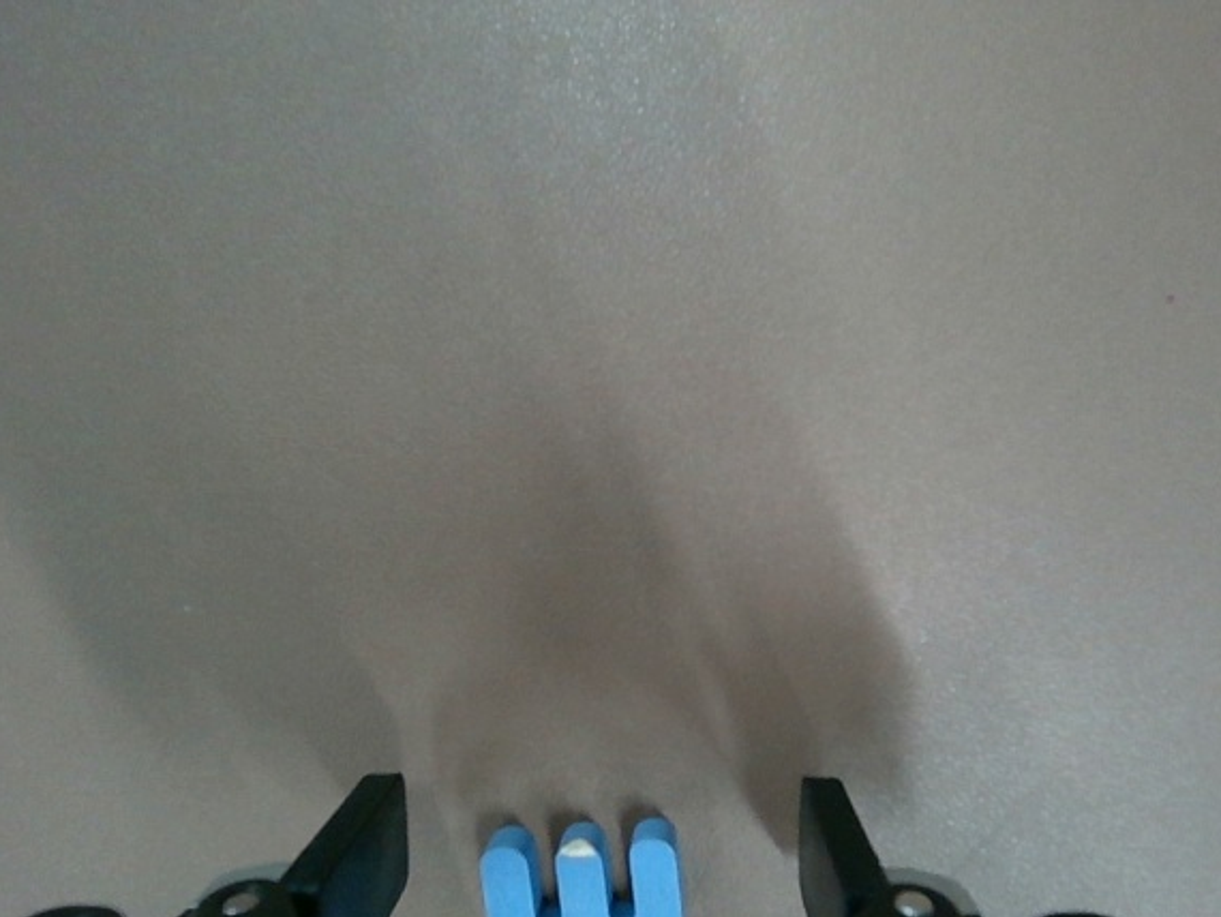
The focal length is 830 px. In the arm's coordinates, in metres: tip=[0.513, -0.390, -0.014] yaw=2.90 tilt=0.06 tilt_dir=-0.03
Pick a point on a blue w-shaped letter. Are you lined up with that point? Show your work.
Blue w-shaped letter: pixel (581, 892)
Spot straight below the gripper: (601, 837)
Offset right in the picture ≈ -0.002 m
Offset up in the picture ≈ -0.004 m
Picture right, in the arm's axes = (cos(yaw), sin(yaw)) = (cos(2.90), sin(2.90)) = (-0.971, 0.239)
Picture up, in the arm's axes = (-sin(yaw), cos(yaw)) = (-0.239, -0.971)
Move = offset right × picture right + offset up × picture up = -0.002 × (-0.971, 0.239) + (-0.004) × (-0.239, -0.971) = (0.003, 0.003) m
New position = tip + move = (0.513, -0.390) + (0.003, 0.003) = (0.516, -0.387) m
Distance to move = √(0.003² + 0.003²) = 0.004 m
Lined up (within 0.02 m)? 0.004 < 0.02, so yes
